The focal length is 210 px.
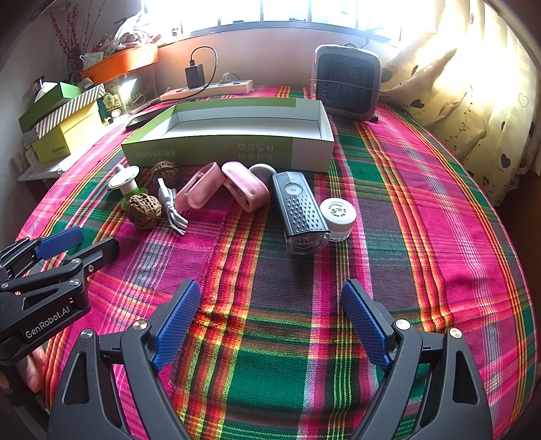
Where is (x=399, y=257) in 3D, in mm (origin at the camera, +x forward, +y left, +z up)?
(132, -97, -22)

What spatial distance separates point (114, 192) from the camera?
0.627 ft

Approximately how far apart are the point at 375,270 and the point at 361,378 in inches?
2.84

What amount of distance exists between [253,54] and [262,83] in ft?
0.342

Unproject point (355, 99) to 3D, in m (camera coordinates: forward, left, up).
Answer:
(0.271, -0.141, 0.208)

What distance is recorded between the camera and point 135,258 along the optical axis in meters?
0.134

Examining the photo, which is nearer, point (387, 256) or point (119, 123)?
point (387, 256)

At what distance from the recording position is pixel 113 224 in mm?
158

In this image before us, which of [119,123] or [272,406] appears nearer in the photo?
[272,406]

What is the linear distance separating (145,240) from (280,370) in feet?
0.438

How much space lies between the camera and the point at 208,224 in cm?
15.5

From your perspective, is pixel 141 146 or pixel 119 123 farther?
pixel 119 123

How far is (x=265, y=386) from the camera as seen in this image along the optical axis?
0.083 metres

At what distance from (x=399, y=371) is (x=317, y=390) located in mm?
54

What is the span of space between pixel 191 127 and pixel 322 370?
34.0cm

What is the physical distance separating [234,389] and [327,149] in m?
0.190

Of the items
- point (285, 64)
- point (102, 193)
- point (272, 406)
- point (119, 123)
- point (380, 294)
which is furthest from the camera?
point (285, 64)

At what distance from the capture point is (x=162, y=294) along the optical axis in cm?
11.6

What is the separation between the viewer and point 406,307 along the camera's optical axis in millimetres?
106

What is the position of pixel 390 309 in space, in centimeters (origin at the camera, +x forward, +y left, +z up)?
(10.7, -7.6, -5.2)

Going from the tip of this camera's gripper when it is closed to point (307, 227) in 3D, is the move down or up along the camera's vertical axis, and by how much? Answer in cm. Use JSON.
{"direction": "up", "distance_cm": 3.6}

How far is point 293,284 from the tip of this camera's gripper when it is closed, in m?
0.016

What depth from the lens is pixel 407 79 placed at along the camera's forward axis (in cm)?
35.6

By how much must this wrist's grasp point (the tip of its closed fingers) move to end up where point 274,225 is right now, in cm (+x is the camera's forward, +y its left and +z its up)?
(2.4, -0.3, 3.7)

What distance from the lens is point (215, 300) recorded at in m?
0.115

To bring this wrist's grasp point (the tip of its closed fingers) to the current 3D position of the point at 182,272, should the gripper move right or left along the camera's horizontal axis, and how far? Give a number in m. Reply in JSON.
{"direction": "left", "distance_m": 0.059}

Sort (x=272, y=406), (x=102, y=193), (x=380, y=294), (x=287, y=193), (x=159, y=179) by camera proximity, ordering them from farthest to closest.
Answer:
(x=102, y=193) > (x=159, y=179) > (x=287, y=193) > (x=380, y=294) > (x=272, y=406)
